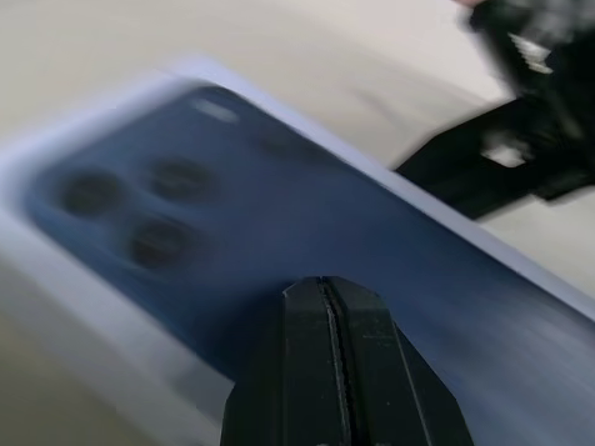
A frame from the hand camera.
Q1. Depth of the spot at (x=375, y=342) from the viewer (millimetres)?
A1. The depth is 69 mm.

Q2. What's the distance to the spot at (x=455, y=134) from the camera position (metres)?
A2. 0.159 m or so.

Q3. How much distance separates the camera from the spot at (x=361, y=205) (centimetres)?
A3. It's roughly 13.2 cm from the lens.

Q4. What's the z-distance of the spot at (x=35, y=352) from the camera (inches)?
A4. Close to 3.7 in.

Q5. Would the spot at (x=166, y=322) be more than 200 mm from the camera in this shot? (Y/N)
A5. N

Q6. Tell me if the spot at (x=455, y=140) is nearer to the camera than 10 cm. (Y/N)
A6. N

